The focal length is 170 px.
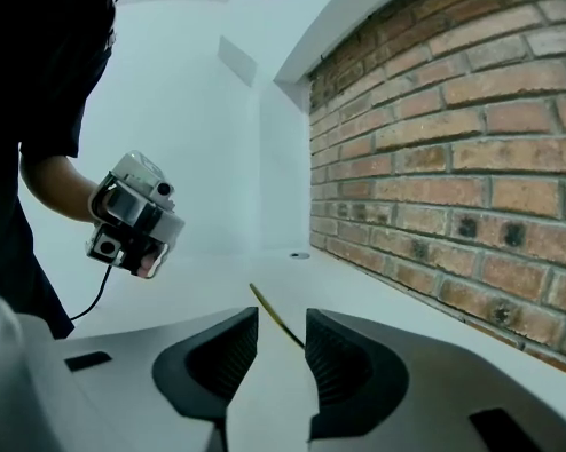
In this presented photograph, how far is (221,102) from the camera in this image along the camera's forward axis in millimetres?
638

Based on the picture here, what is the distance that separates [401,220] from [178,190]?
0.76 meters

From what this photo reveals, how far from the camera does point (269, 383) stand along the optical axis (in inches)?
5.65

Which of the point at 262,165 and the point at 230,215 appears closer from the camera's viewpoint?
the point at 262,165

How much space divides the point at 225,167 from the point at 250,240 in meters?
0.32

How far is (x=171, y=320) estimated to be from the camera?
0.23 metres

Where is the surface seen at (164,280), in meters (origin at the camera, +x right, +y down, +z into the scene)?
(-0.295, 0.137, 0.369)

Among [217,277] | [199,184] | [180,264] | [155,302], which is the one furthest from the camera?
[199,184]

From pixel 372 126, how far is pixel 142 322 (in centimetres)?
62.2

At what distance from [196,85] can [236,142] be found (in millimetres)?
336

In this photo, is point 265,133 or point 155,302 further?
point 265,133

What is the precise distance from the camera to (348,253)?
0.48 m

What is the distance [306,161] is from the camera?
639 mm

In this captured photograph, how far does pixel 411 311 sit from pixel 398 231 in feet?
0.55

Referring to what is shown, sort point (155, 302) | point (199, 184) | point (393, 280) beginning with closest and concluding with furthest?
point (155, 302)
point (393, 280)
point (199, 184)

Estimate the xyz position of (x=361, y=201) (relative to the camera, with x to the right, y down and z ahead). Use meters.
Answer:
(0.204, -0.063, 0.423)

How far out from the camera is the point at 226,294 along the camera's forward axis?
0.33 meters

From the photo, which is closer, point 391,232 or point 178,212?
point 391,232

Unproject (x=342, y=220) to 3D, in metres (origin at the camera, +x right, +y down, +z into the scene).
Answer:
(0.176, -0.017, 0.497)

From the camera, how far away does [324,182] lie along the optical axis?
0.56 meters

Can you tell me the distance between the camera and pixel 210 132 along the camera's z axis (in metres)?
0.64

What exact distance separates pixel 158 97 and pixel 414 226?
99.9 centimetres

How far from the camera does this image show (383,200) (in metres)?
0.36
